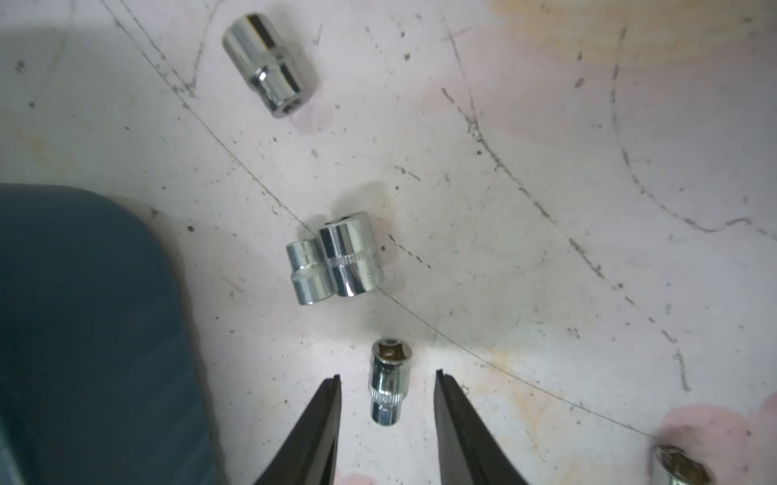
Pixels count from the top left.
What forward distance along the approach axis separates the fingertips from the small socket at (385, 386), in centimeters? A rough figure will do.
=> 1 cm
